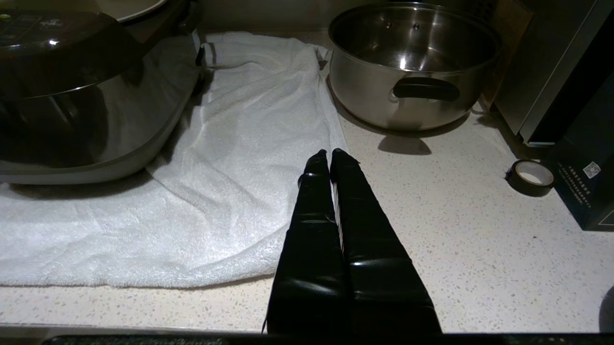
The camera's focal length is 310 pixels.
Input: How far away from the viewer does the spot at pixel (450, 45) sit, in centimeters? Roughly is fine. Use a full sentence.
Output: The spot at pixel (450, 45) lies at roughly 53 cm from the camera.
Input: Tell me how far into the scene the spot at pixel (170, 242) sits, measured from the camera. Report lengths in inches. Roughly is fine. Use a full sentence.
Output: From the lens, the spot at pixel (170, 242) is about 13 in away.
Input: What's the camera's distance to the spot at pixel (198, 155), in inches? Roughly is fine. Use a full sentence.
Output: The z-distance from the camera to the spot at pixel (198, 155) is 16 in.
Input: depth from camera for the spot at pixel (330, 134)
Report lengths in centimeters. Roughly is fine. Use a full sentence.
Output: Measured from the camera, the spot at pixel (330, 134) is 46 cm away.
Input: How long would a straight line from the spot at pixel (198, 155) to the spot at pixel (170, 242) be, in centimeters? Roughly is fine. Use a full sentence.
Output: The real-world distance between the spot at pixel (198, 155) and the spot at pixel (170, 242) is approximately 13 cm.
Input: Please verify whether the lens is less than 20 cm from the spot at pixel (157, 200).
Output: no
